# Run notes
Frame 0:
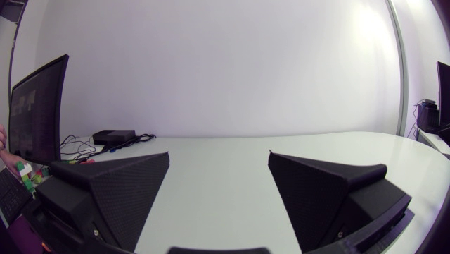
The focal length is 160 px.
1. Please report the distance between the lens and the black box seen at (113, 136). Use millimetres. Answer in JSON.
{"answer_mm": 662}
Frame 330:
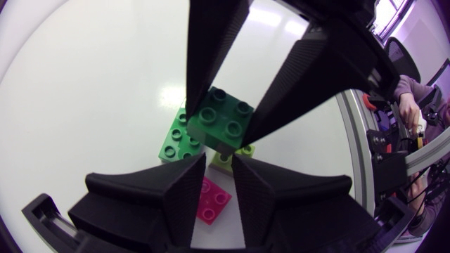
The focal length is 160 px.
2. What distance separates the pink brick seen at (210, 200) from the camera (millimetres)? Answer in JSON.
{"answer_mm": 114}
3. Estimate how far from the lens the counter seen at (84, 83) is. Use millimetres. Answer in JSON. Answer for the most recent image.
{"answer_mm": 154}
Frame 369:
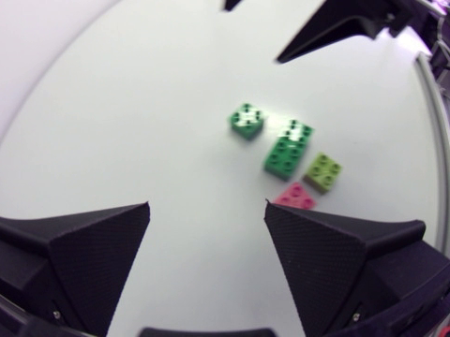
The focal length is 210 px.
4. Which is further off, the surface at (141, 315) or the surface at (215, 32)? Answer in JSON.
{"answer": "surface at (215, 32)"}
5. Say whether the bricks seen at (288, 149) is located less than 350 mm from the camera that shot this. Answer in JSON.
{"answer": true}
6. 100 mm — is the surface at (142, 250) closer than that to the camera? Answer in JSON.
{"answer": false}
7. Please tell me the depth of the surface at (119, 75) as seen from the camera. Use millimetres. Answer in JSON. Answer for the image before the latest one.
{"answer_mm": 170}
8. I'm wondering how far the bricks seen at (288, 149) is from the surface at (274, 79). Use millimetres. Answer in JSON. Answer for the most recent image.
{"answer_mm": 115}
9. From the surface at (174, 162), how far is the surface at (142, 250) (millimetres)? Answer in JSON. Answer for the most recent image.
{"answer_mm": 106}
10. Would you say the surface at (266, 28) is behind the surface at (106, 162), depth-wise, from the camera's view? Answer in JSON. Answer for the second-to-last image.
{"answer": true}
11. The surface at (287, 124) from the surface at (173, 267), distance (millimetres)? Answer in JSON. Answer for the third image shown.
{"answer_mm": 203}
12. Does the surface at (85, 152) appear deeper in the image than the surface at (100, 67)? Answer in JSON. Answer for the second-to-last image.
{"answer": false}
